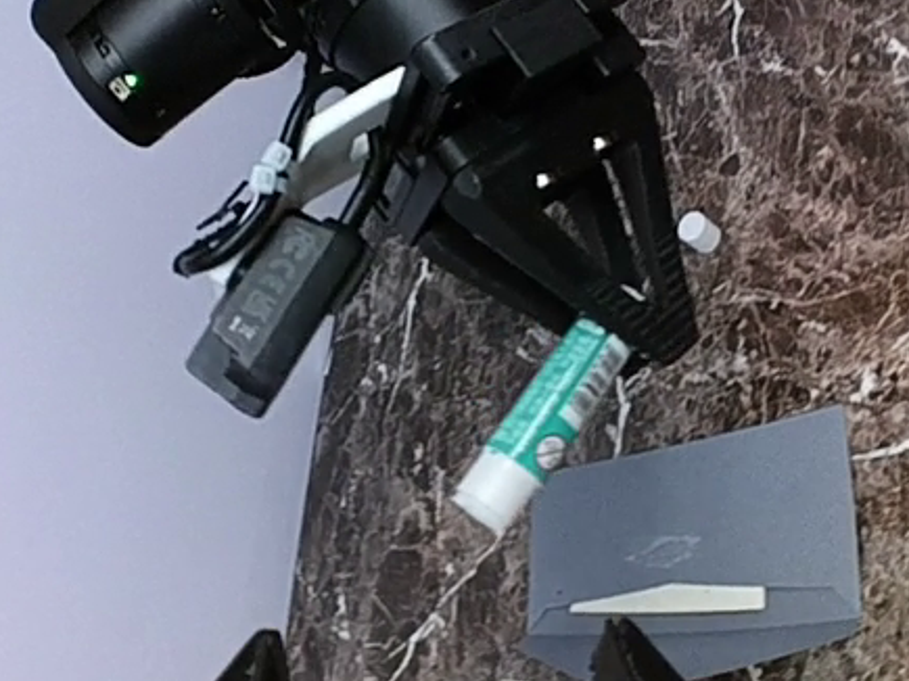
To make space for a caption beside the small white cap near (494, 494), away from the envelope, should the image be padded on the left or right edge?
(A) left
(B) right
A

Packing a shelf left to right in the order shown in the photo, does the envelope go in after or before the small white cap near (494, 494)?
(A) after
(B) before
A

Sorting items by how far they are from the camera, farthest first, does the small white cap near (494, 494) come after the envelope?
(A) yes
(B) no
A

